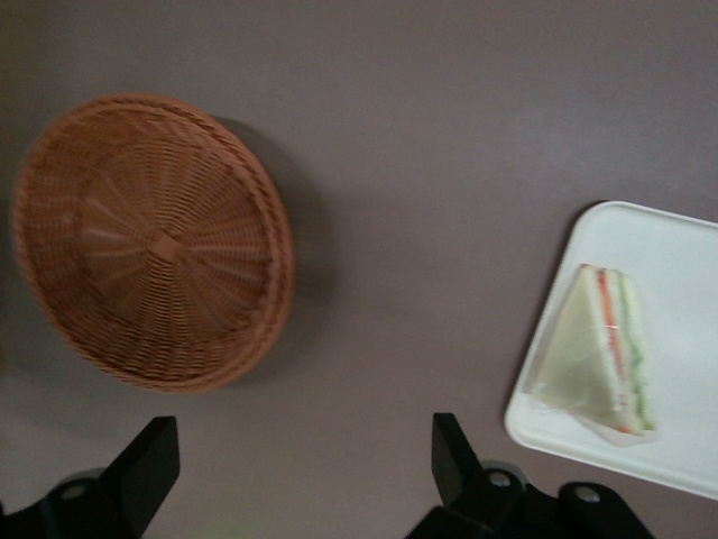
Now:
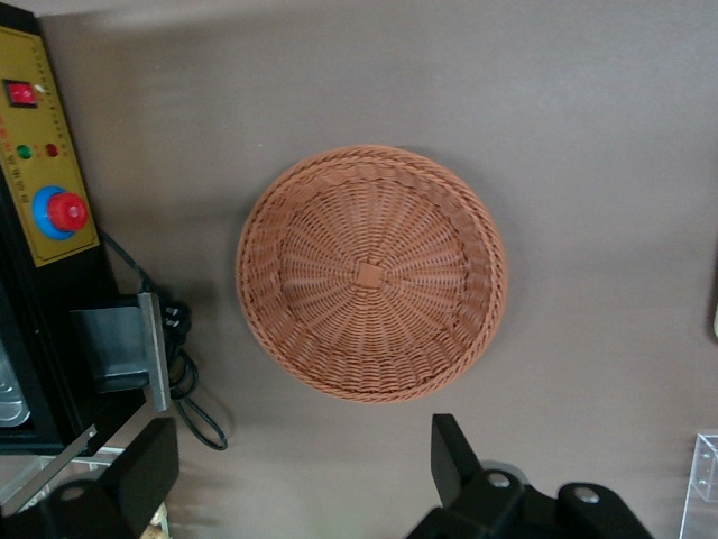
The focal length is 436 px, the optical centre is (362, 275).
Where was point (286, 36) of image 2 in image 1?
out of view
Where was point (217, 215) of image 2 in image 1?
[28, 131]
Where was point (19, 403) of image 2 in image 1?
out of view
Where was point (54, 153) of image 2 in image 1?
out of view
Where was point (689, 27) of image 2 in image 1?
[541, 92]
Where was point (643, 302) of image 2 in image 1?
[444, 366]
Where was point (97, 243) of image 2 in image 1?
out of view
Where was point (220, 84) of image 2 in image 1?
out of view
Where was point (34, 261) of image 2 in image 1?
out of view
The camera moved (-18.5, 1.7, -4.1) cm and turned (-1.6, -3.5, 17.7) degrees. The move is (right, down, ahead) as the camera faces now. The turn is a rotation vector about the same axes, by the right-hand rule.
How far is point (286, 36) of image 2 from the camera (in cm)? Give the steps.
Same point in image 1: out of view, so can't triangulate
Estimated depth ≈ 45.2 cm
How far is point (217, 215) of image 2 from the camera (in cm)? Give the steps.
Same point in image 1: (28, 131)
Lens distortion: small
With the camera's turn undone = (28, 131) rotated by (1.6, 3.5, -17.7) degrees = (38, 225)
Parallax in x = 38 − 217 = -179 px
Pixels from centre = 38 − 362 = -324 px
Depth = (focal length × move right − pixels from centre × move ahead) / parallax = (436 × (-18.5) − (-324) × (-4.1)) / (-179) = (-8066 − 1328.4) / (-179) = -9394.4 / (-179) = 52.5 cm
